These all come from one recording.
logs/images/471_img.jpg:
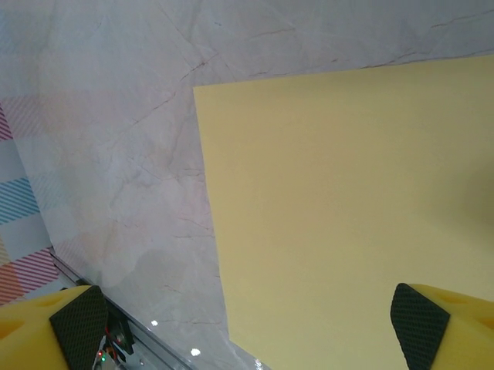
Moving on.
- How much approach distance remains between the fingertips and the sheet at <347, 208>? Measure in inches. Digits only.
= 2.0
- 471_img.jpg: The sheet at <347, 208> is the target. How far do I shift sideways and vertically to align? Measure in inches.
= right 1.8, then up 0.1
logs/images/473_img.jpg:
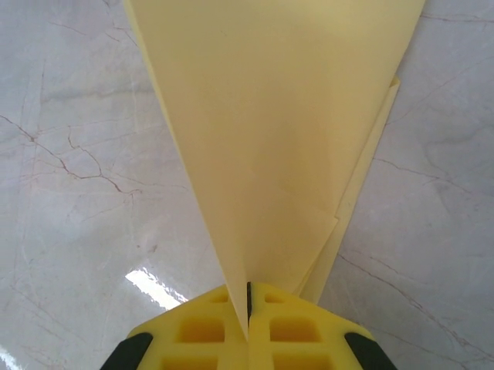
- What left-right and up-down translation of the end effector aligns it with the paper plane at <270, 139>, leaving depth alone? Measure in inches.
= right 0.3, then up 1.6
